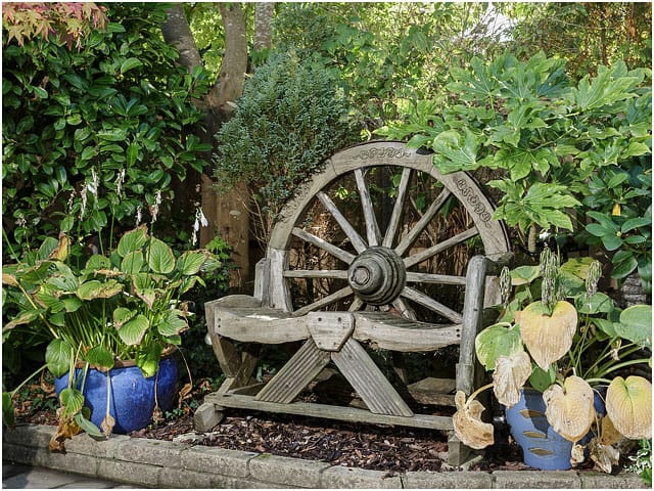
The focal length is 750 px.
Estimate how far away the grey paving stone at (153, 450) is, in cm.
369.3
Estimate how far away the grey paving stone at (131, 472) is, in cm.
368.0
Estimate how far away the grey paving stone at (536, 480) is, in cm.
309.8
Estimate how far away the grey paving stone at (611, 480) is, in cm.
309.4
